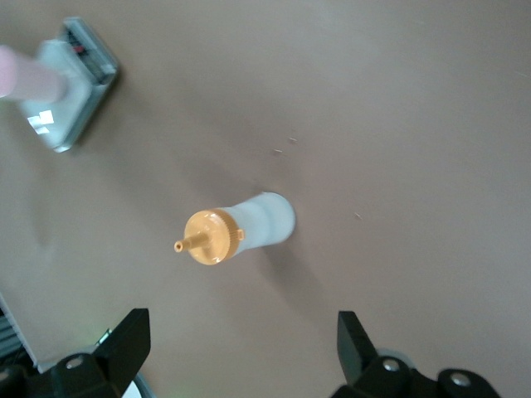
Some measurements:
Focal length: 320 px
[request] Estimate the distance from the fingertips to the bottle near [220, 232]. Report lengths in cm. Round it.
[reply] 14
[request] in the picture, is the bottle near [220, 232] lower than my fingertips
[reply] no
